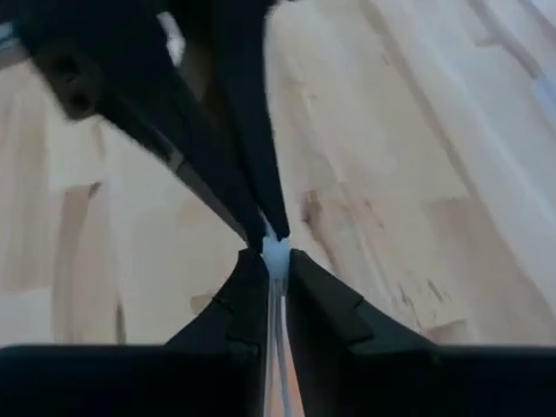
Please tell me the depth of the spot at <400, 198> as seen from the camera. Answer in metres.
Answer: about 0.286 metres
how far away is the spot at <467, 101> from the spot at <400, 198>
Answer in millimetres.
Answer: about 118 millimetres
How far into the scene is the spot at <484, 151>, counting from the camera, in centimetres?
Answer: about 31.1 centimetres
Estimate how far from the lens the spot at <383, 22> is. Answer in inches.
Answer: about 14.5 inches
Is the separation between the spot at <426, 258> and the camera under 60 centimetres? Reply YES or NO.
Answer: YES
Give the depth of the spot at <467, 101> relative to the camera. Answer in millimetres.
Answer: about 332 millimetres
